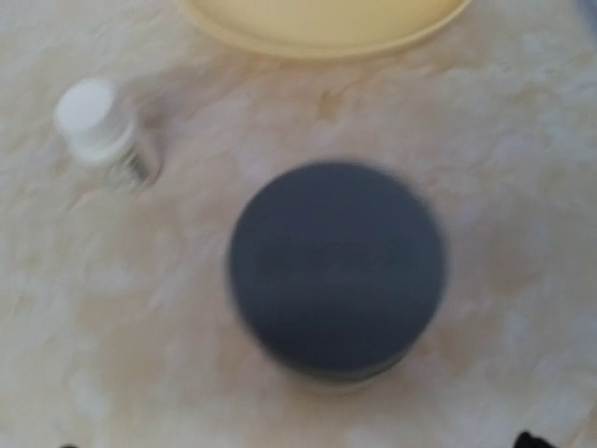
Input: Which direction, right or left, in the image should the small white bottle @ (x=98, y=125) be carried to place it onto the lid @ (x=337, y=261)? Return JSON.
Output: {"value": "right"}
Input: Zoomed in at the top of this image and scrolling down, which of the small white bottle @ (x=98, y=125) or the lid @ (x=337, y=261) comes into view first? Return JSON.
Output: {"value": "the small white bottle"}
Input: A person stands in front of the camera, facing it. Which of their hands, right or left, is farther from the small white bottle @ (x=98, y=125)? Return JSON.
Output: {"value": "left"}
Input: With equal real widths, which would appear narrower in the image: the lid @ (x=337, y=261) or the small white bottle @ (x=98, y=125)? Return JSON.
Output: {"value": "the small white bottle"}
